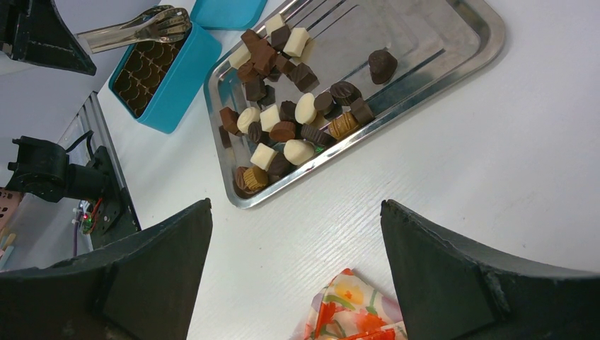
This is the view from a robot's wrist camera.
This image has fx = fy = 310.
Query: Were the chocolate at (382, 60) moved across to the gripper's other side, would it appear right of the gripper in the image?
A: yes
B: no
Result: B
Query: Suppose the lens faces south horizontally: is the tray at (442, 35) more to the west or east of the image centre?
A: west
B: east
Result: A
